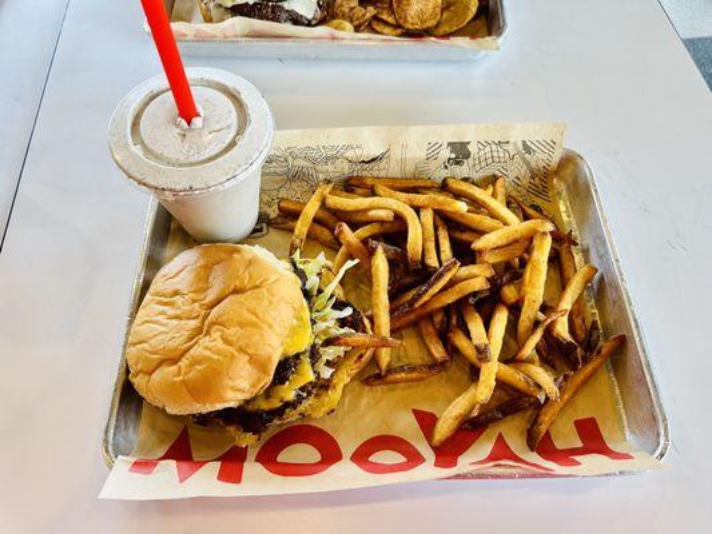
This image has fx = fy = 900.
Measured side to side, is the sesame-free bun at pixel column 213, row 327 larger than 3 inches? yes
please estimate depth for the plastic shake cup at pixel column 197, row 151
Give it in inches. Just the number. 20.7
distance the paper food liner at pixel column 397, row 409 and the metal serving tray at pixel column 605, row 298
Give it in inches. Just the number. 6.2
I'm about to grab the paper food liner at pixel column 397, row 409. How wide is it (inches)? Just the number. 14.1
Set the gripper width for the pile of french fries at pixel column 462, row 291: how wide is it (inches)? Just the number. 8.4
